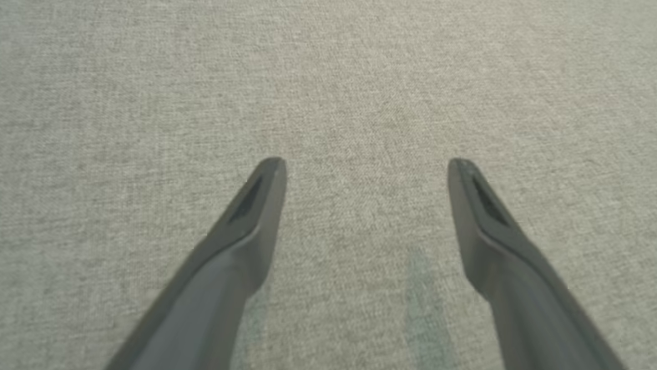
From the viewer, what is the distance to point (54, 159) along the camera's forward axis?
0.126 meters

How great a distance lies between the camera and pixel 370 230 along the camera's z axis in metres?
0.126

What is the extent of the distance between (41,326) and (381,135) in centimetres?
11.2

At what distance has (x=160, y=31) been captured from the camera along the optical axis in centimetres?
17.0

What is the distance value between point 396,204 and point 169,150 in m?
0.075

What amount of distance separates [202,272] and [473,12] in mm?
208

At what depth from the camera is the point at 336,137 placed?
0.146 meters

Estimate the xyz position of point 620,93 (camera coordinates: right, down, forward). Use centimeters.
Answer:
(14.5, -4.5, 18.8)

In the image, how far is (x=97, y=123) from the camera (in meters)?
0.136

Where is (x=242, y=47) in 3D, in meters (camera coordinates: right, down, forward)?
(-0.036, -0.058, 0.170)

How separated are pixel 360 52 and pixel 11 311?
0.148 metres

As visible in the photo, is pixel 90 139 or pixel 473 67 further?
pixel 473 67

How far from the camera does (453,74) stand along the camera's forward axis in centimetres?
17.7

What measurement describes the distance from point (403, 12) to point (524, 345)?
0.181 m

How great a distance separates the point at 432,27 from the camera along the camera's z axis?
0.655 feet

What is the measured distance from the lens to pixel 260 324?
10.6 cm

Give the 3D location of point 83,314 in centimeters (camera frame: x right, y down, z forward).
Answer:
(-5.8, 3.1, 10.2)

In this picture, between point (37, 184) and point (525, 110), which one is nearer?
point (37, 184)

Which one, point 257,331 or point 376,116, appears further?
point 376,116

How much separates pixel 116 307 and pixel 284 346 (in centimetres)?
4.2

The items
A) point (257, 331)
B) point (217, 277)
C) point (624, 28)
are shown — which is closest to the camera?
point (217, 277)

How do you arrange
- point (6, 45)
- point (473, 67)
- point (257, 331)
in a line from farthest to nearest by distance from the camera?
point (473, 67), point (6, 45), point (257, 331)

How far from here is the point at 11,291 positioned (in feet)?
0.337
